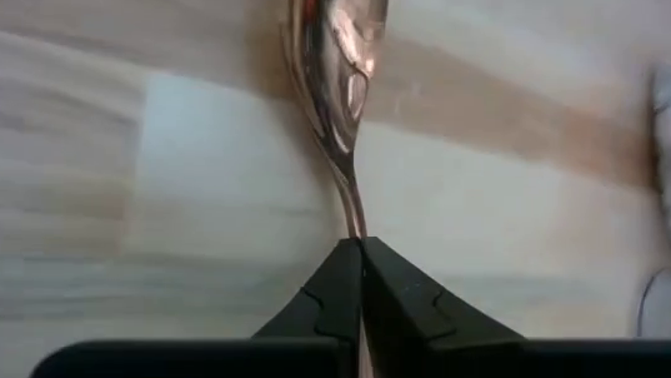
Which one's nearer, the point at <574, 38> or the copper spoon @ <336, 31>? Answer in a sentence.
Looking at the point at <574, 38> and the copper spoon @ <336, 31>, the camera sits closer to the copper spoon @ <336, 31>.
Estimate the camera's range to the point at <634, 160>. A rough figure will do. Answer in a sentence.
The point at <634, 160> lies at roughly 192mm from the camera.
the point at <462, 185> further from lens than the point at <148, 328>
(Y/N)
Y
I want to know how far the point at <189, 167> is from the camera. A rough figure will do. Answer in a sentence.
The depth of the point at <189, 167> is 101mm.
